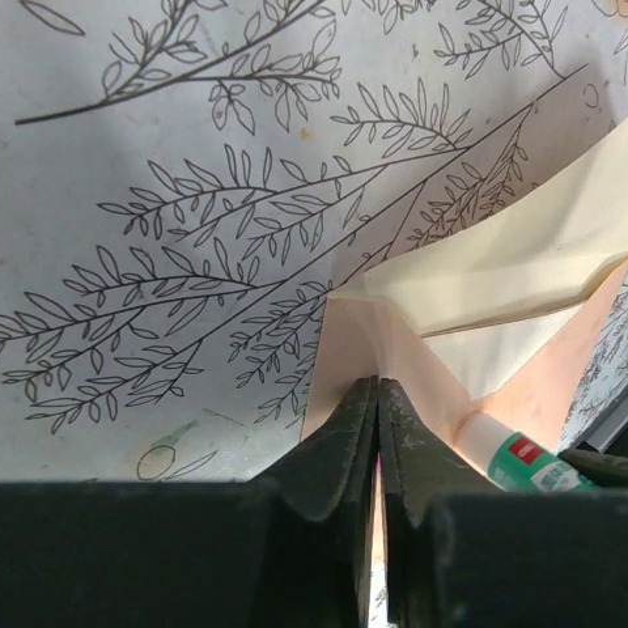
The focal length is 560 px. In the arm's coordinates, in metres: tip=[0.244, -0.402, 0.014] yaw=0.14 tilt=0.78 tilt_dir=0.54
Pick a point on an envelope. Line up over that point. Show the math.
Envelope: pixel (470, 319)
Spot straight below the gripper: (366, 385)
Error right in the image: about 0.041 m
Error up in the image: about 0.002 m
Image right, in the arm's axes = (cos(yaw), sin(yaw)) = (cos(0.14), sin(0.14)) = (0.990, 0.140)
Image up, in the arm's axes = (-sin(yaw), cos(yaw)) = (-0.140, 0.990)
Move = error right * image right + error up * image up = 0.041 * (0.990, 0.140) + 0.002 * (-0.140, 0.990) = (0.040, 0.008) m
New position = tip + move = (0.244, -0.402) + (0.040, 0.008) = (0.284, -0.394) m
Length of the move = sqrt(0.040^2 + 0.008^2) = 0.041 m
Lined up to begin with (within 0.02 m)? 0.041 >= 0.02, so no
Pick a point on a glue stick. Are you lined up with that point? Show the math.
Glue stick: pixel (496, 448)
Spot straight below the gripper: (366, 385)
Error right in the image: about 0.043 m
Error up in the image: about -0.042 m
Image right, in the arm's axes = (cos(yaw), sin(yaw)) = (cos(0.14), sin(0.14)) = (0.990, 0.140)
Image up, in the arm's axes = (-sin(yaw), cos(yaw)) = (-0.140, 0.990)
Move = error right * image right + error up * image up = 0.043 * (0.990, 0.140) + (-0.042) * (-0.140, 0.990) = (0.048, -0.036) m
New position = tip + move = (0.244, -0.402) + (0.048, -0.036) = (0.292, -0.438) m
Length of the move = sqrt(0.048^2 + (-0.036)^2) = 0.060 m
Lined up (within 0.02 m)? 0.060 >= 0.02, so no
